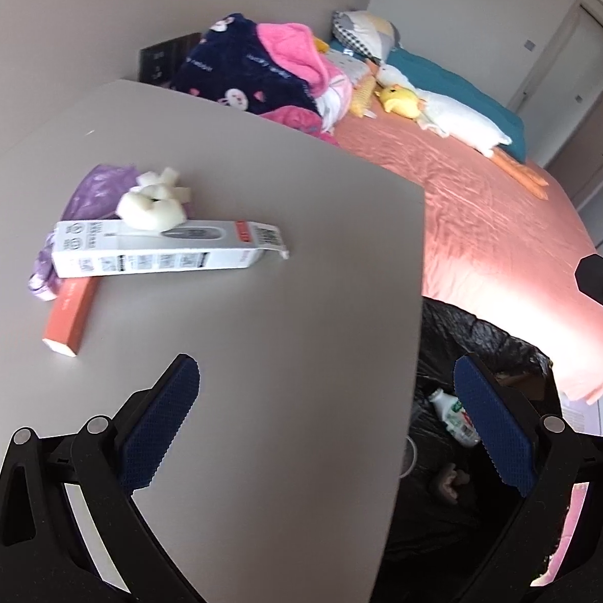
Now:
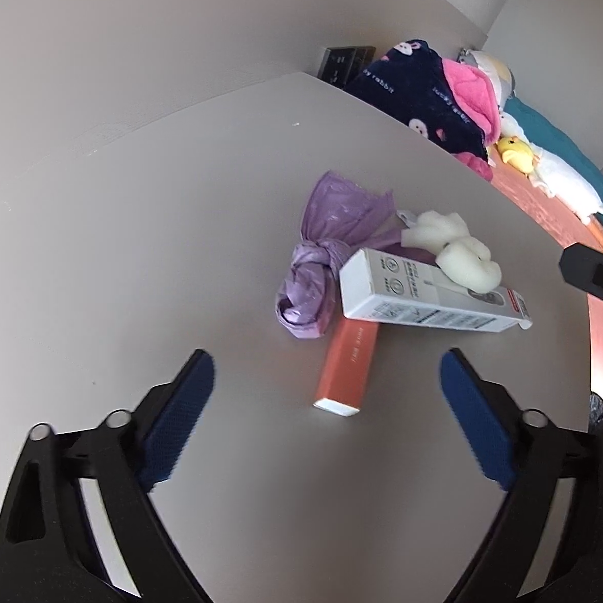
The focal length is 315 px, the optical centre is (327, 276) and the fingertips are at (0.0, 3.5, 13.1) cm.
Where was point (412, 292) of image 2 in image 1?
[90, 244]
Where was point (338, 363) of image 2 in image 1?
[53, 313]
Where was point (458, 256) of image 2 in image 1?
[125, 203]
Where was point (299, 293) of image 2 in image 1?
[37, 267]
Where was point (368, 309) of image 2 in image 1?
[68, 267]
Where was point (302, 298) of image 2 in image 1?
[37, 270]
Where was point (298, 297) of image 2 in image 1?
[36, 270]
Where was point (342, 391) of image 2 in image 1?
[54, 333]
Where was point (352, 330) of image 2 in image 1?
[68, 286]
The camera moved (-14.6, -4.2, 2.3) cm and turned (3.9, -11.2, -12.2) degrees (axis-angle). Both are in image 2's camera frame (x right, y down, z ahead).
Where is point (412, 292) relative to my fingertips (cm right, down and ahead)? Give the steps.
In image 1: (90, 244)
Lens distortion: too large to triangulate
Depth ≈ 14.9 cm
Right of the camera = (x - centre x) × depth / focal length = (412 - 327) × 14.9 / 315 = 4.0 cm
Down from the camera = (y - centre y) × depth / focal length = (292 - 276) × 14.9 / 315 = 0.8 cm
Offset = (right, down, depth) - fingertips = (4.0, 0.8, 14.9) - (0.0, 3.5, 13.1) = (4.0, -2.7, 1.8) cm
Between the fingers? no
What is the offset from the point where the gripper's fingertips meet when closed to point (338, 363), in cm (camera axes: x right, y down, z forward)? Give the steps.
In image 1: (53, 313)
Lens distortion: too large to triangulate
Depth ≈ 14.4 cm
Right of the camera = (x - centre x) × depth / focal length = (338 - 327) × 14.4 / 315 = 0.5 cm
Down from the camera = (y - centre y) × depth / focal length = (363 - 276) × 14.4 / 315 = 4.0 cm
Offset = (right, down, depth) - fingertips = (0.5, 4.0, 14.4) - (0.0, 3.5, 13.1) = (0.5, 0.5, 1.3) cm
Between the fingers? maybe
